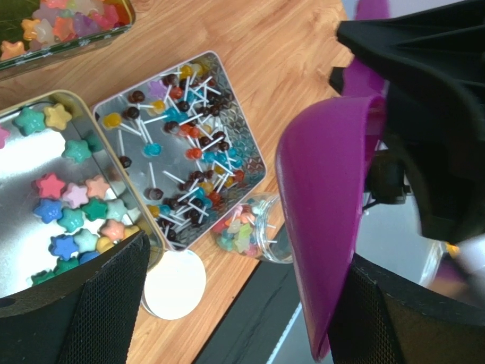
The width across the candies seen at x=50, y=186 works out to 2.3 cm.
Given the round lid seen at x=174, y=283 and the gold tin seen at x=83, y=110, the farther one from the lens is the round lid.
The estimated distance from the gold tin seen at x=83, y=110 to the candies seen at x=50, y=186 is 7.6 cm.
